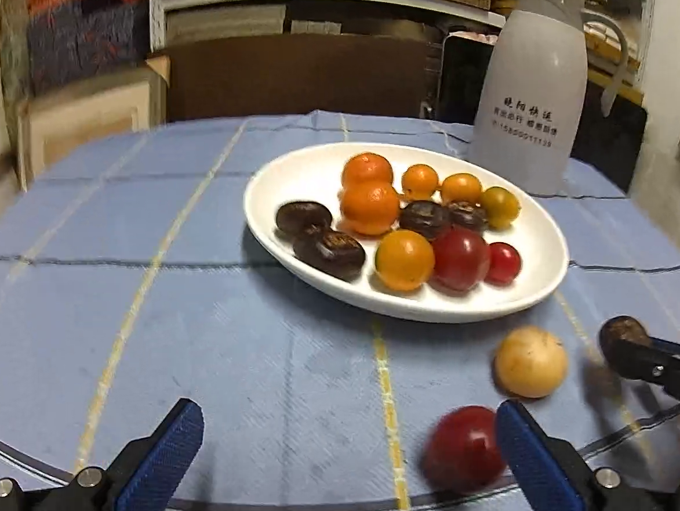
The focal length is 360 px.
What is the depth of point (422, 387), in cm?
18.4
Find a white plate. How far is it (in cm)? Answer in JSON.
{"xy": [305, 173], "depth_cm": 31.6}
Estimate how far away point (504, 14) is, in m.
0.85
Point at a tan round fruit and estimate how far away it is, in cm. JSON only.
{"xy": [531, 362], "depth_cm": 16.7}
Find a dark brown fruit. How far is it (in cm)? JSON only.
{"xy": [331, 252], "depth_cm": 20.9}
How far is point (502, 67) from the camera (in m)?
0.33
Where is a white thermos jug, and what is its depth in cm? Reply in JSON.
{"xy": [531, 105], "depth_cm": 33.0}
